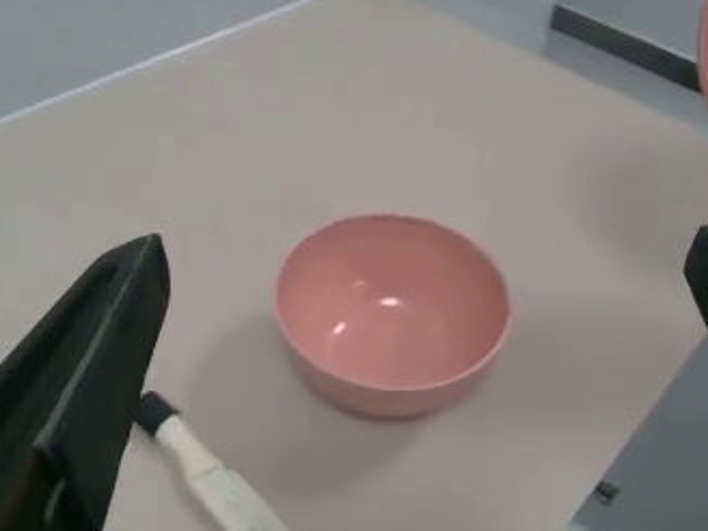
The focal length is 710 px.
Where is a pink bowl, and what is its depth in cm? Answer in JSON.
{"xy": [393, 309], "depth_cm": 49.9}
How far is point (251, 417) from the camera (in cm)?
43.2
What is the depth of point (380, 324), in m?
0.490
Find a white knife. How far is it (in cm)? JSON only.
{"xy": [221, 491], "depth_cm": 39.3}
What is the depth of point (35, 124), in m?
0.636
